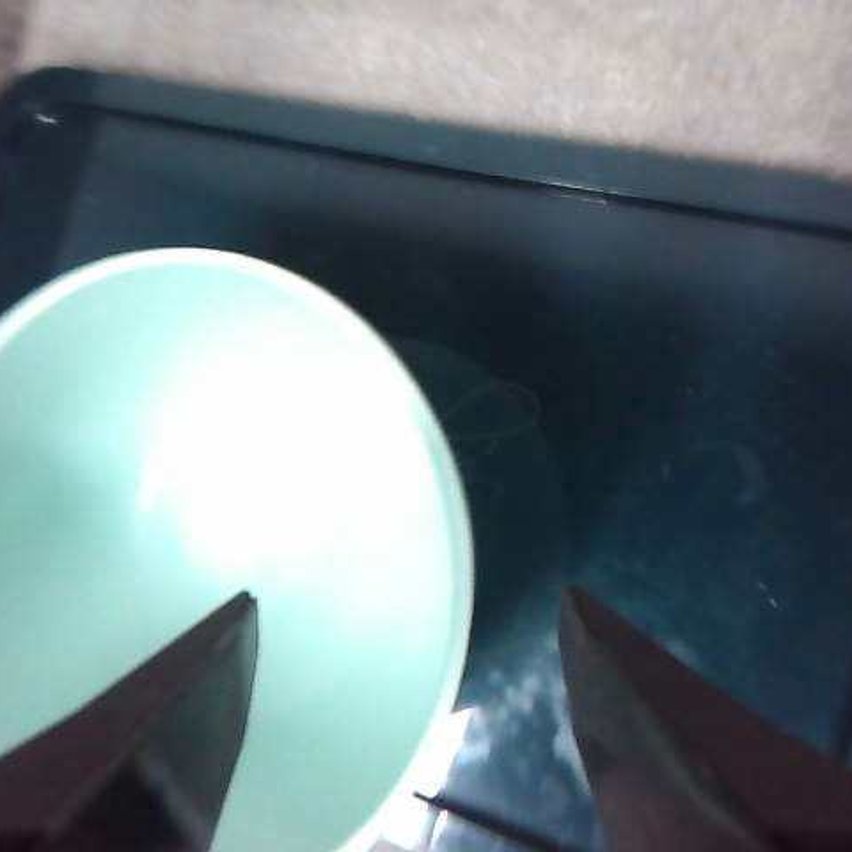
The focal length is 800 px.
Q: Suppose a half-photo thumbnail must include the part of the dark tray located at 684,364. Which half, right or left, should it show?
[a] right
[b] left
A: a
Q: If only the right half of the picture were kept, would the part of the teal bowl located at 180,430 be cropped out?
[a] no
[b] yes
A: b
